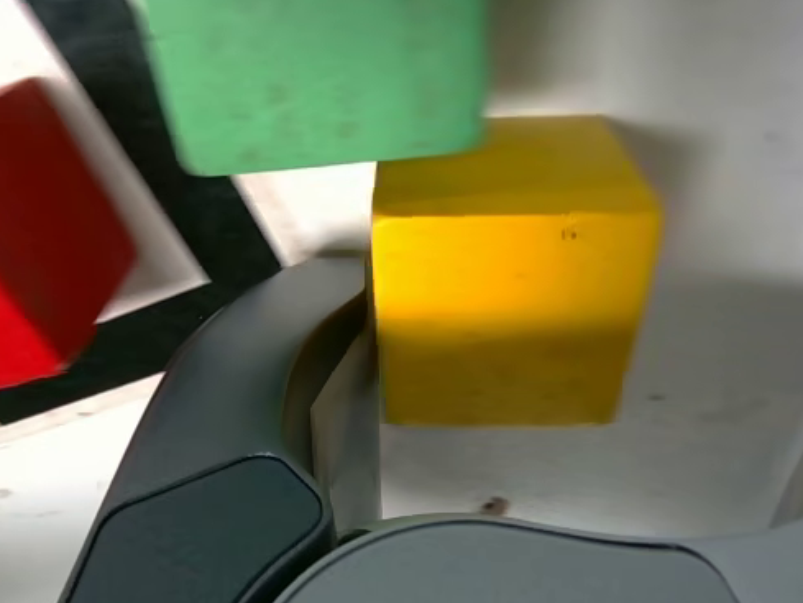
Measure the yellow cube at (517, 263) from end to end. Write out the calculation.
Real size: about 5.3 cm
Opposite edges: (517, 119), (517, 424)
Size in the image = 424 - 119 = 305 px
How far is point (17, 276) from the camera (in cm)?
10.8
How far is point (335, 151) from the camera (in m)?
0.087
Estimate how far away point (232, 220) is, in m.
0.133
